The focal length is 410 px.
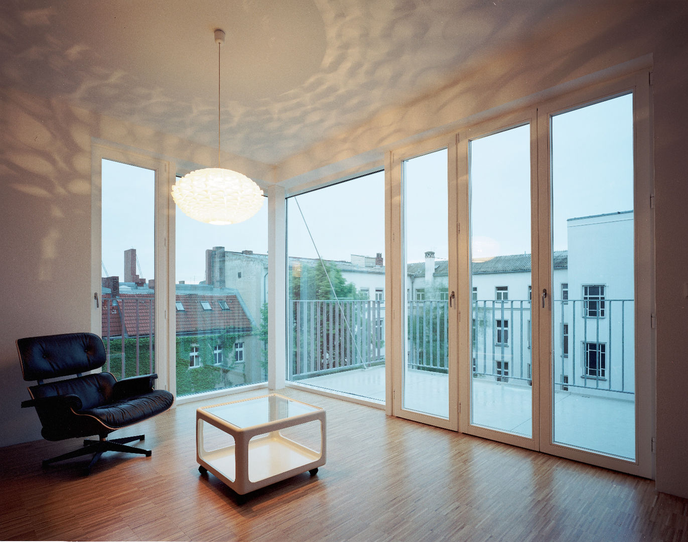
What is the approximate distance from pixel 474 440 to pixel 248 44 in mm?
3280

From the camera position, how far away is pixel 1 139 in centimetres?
322

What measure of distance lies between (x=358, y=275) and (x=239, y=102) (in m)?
2.26

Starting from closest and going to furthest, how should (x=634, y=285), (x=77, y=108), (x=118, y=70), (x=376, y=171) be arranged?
1. (x=634, y=285)
2. (x=118, y=70)
3. (x=77, y=108)
4. (x=376, y=171)

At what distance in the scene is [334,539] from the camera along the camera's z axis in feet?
6.24

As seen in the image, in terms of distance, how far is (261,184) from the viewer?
5305 mm

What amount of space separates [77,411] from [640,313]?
139 inches

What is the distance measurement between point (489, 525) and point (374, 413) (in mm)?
2018

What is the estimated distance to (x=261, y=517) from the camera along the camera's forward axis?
2.11 metres

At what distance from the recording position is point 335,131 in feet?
13.9

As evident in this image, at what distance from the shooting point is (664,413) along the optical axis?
233 centimetres

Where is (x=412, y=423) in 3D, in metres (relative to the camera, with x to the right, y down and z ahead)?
(0.60, 1.34, 3.65)

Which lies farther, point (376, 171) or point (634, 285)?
point (376, 171)

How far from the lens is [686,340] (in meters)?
2.26

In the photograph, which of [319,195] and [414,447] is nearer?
[414,447]

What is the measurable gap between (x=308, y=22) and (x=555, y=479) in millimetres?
3150

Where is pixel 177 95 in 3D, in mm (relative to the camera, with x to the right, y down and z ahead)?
(-1370, -1451, 3420)

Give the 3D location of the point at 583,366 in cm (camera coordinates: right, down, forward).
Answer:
(161, 64, 279)

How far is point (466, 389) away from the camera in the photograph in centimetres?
335

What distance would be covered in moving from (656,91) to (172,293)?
4278mm

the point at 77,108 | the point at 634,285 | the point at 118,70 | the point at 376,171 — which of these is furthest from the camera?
the point at 376,171

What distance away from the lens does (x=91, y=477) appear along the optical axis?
2.60m

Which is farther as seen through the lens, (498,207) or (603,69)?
(498,207)
